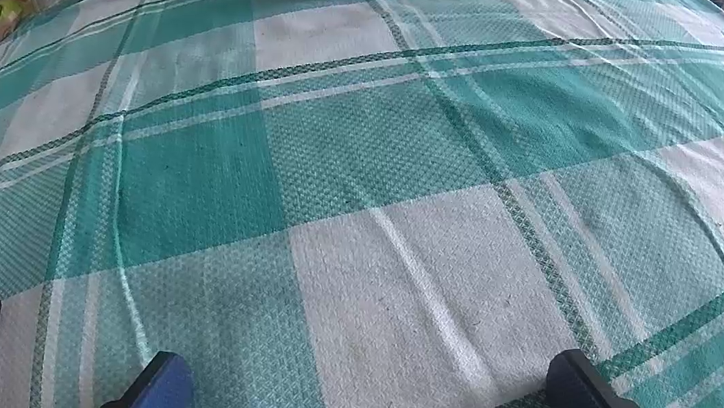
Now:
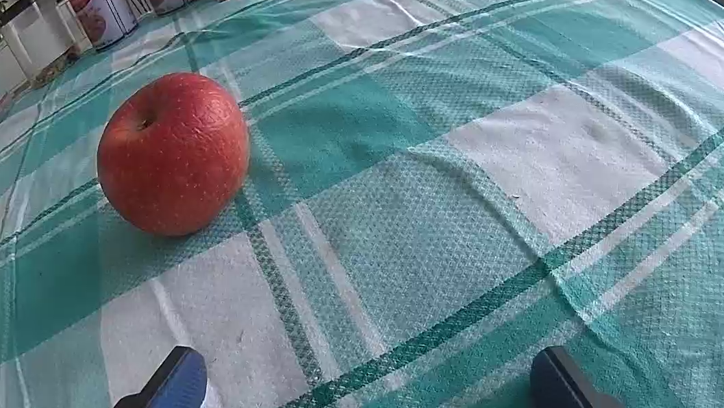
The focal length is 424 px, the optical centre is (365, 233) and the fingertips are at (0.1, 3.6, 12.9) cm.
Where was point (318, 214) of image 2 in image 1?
[568, 189]
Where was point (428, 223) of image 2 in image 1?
[663, 227]
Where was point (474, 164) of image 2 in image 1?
[688, 185]
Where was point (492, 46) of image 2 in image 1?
[672, 81]
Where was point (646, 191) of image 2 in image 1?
out of view
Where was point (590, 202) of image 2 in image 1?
out of view
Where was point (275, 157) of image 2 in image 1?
[507, 116]
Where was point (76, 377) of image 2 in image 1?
[247, 314]
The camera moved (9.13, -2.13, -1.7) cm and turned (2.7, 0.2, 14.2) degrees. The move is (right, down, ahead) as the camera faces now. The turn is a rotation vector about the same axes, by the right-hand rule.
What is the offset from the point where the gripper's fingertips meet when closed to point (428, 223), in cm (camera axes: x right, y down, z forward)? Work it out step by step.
Match in image 1: (663, 227)
Lens distortion: too large to triangulate
Depth by eye ≈ 15.6 cm
Right of the camera = (x - centre x) · depth / focal length = (428 - 365) · 15.6 / 424 = 2.3 cm
Down from the camera = (y - centre y) · depth / focal length = (223 - 233) · 15.6 / 424 = -0.4 cm
Offset = (right, down, depth) - fingertips = (2.3, -0.4, 15.6) - (0.1, 3.6, 12.9) = (2.2, -4.0, 2.7) cm
Would the fingertips close on that exact spot? no
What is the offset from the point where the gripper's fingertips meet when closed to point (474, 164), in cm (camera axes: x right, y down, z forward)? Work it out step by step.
Match in image 1: (688, 185)
Lens distortion: too large to triangulate
Depth by eye ≈ 16.9 cm
Right of the camera ≈ 4.5 cm
Down from the camera ≈ -2.8 cm
Offset = (right, down, depth) - fingertips = (4.5, -2.8, 16.9) - (0.1, 3.6, 12.9) = (4.4, -6.4, 4.0) cm
Would the fingertips close on that exact spot? no
